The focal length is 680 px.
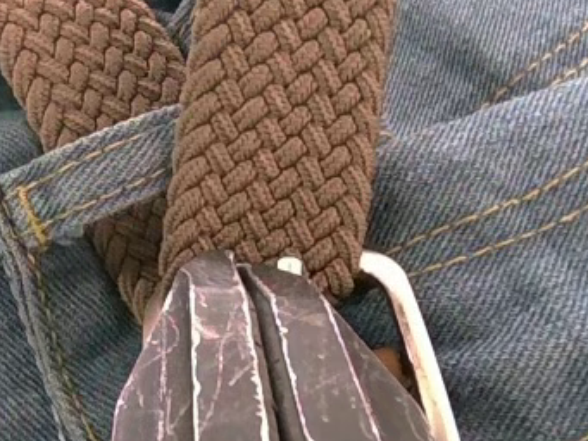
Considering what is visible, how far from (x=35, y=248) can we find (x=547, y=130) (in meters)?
0.082

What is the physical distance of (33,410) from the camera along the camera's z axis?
3.90 inches

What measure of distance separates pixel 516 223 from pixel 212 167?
1.80 inches

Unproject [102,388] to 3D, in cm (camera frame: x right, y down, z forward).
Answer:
(-2.8, 2.5, 9.8)

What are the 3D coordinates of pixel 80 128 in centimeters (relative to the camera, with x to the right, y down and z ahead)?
(-3.2, -1.4, 9.9)

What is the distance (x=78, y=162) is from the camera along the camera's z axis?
97 mm

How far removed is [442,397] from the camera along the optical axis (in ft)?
0.293

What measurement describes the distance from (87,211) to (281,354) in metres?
0.042

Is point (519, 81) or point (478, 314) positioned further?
point (519, 81)

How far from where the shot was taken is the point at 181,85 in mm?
104

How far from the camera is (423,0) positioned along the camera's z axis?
0.143 m

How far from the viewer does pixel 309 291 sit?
8.8 centimetres

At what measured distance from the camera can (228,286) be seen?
8.3cm

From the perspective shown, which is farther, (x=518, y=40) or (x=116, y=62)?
(x=518, y=40)

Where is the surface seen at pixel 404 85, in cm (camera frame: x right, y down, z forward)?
(2.1, -2.6, 13.5)

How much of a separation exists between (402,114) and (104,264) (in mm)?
63

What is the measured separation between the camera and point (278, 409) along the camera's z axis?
6.5 cm

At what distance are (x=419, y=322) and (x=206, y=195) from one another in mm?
34

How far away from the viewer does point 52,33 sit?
0.100 meters

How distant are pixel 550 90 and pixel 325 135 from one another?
4.5 cm
